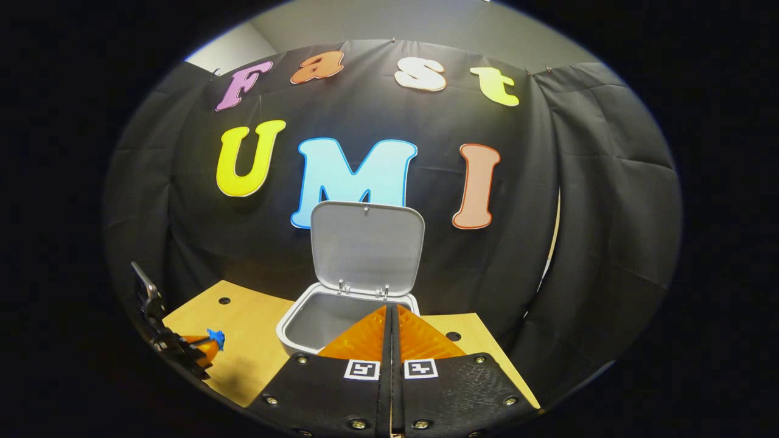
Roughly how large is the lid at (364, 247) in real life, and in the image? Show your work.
True size ≈ 18.5 cm
Edge pixels: (311, 242), (420, 254)
Apparent size = sqrt((420 - 311)^2 + (254 - 242)^2) = 110 px
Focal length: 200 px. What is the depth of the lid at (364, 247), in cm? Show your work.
Depth = focal length * true size / apparent size = 200 * 18.5 / 110 = 33.6 cm
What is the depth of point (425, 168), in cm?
52.1
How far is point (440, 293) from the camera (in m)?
0.631
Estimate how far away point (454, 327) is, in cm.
58.3
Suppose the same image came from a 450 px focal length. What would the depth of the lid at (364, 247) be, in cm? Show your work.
Depth = focal length * true size / apparent size = 450 * 18.5 / 110 = 75.7 cm
